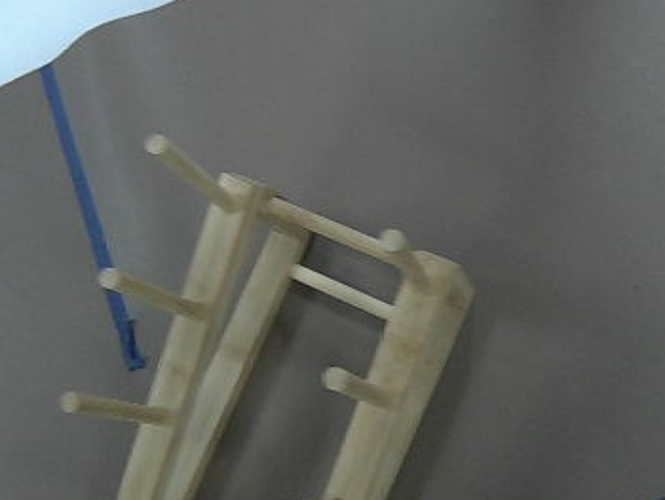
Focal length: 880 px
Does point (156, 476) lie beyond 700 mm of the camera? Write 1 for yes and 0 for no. 0
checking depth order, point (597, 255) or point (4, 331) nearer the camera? Point (597, 255)
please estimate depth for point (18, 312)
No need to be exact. Around 566 mm
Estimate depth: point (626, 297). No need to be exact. Around 472 mm
